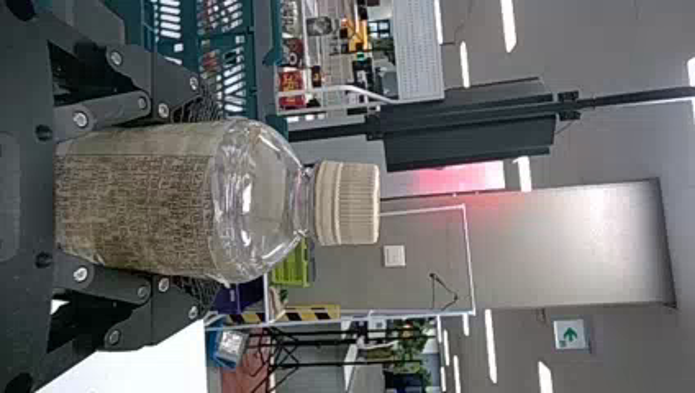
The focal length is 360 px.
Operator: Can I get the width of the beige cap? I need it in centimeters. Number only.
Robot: 2.4
